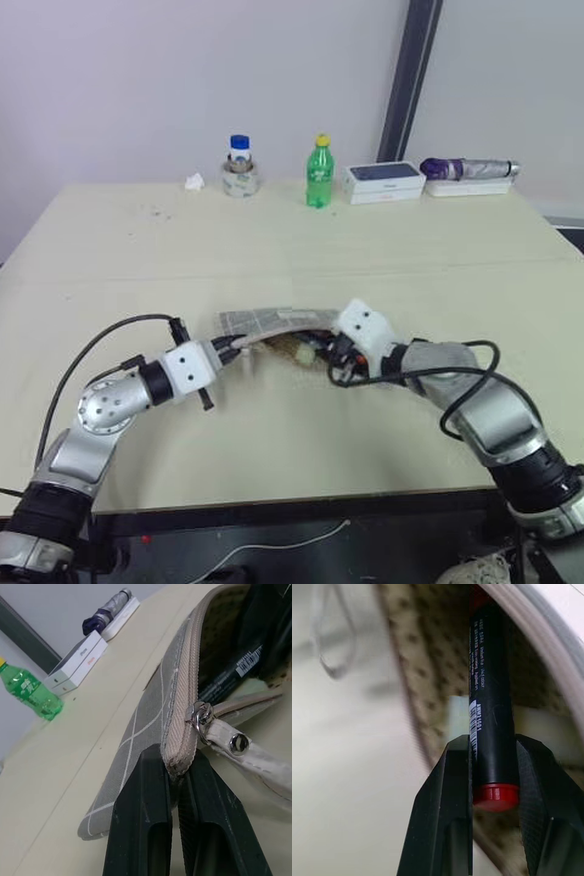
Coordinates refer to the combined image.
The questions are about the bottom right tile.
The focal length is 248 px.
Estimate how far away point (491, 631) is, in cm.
11.1
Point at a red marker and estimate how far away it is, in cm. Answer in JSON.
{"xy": [491, 739], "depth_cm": 9.1}
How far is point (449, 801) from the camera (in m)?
0.06
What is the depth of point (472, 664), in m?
0.11
